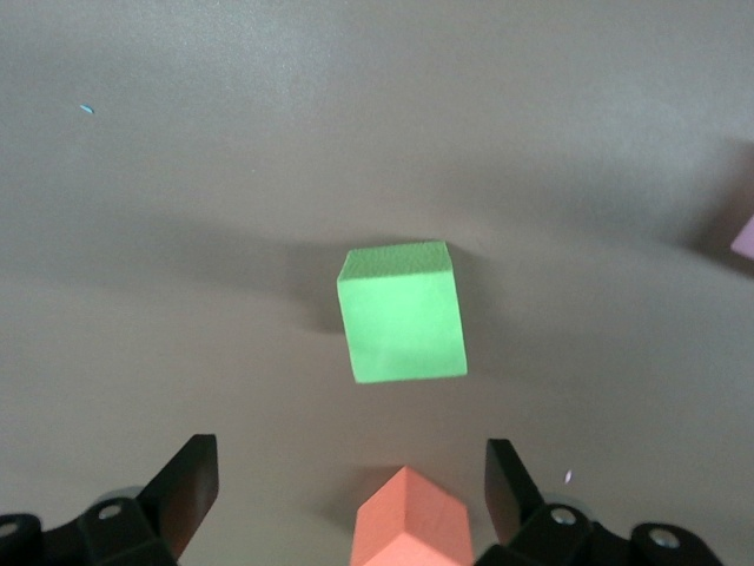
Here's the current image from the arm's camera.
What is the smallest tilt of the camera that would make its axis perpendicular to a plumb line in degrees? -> ~69 deg
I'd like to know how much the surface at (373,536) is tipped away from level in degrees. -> ~89 deg
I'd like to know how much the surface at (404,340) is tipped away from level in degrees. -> ~1 deg
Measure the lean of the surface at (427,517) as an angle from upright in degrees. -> ~1 deg
